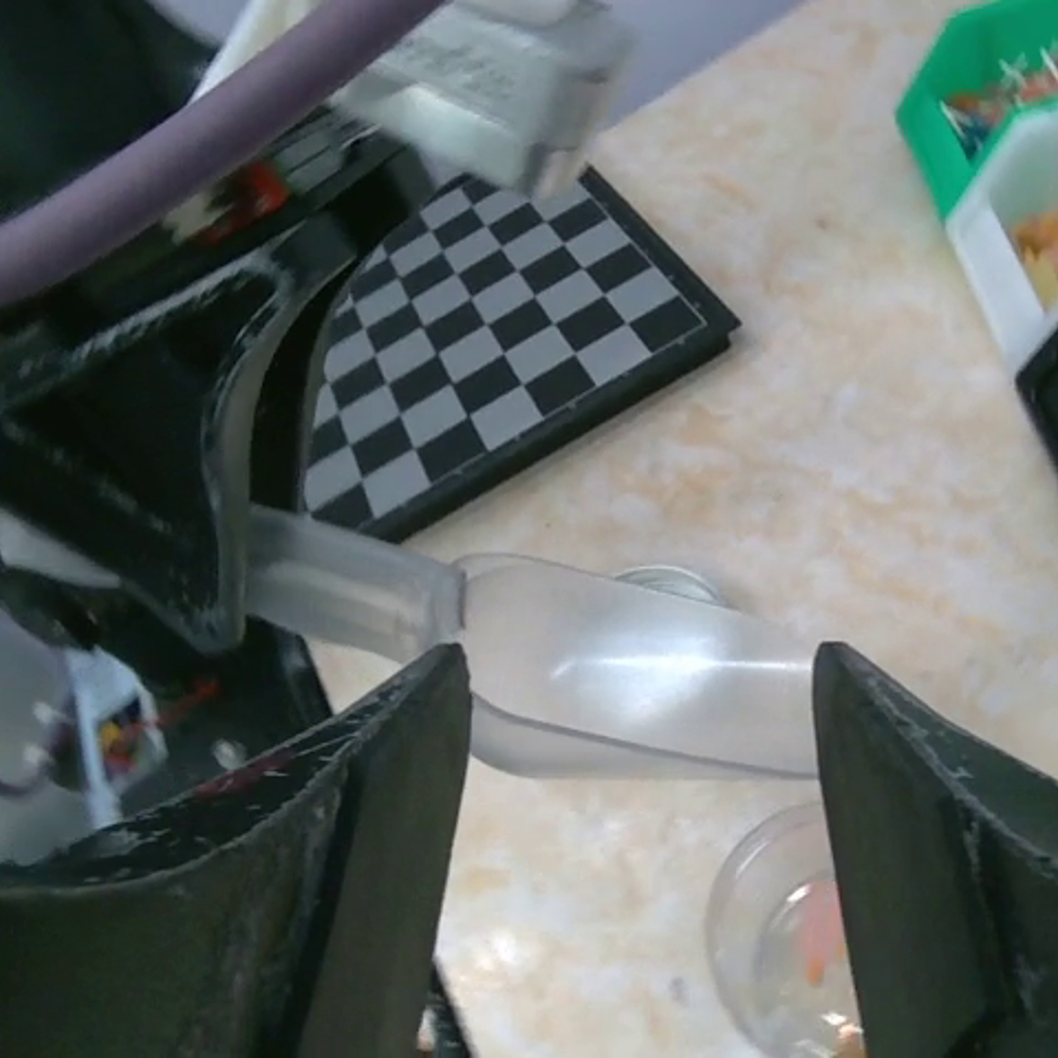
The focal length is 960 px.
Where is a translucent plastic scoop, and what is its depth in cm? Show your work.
Position in the image: (635, 682)
Edges: (510, 769), (548, 563)
Size in the image = sqrt((548 - 510)^2 + (769 - 563)^2) = 209 px
True size: about 5.1 cm
Distance from the camera = focal length * true size / size in the image = 960 * 5.1 / 209 = 23.4 cm
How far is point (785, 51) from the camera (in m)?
0.728
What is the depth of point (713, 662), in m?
0.230
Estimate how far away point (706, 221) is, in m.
0.633
